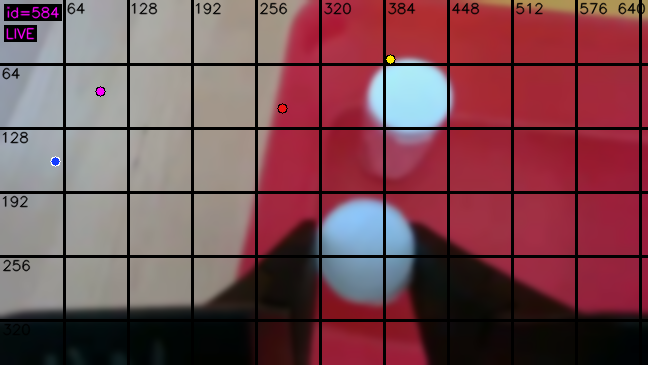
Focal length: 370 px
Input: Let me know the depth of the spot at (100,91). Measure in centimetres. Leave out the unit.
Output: 19.8
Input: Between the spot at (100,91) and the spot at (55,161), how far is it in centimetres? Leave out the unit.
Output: 4.3
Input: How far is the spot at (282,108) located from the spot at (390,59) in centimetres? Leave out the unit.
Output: 5.4
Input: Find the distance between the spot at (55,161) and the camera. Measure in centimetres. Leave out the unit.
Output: 18.8
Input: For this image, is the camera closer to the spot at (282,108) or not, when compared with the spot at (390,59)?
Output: yes
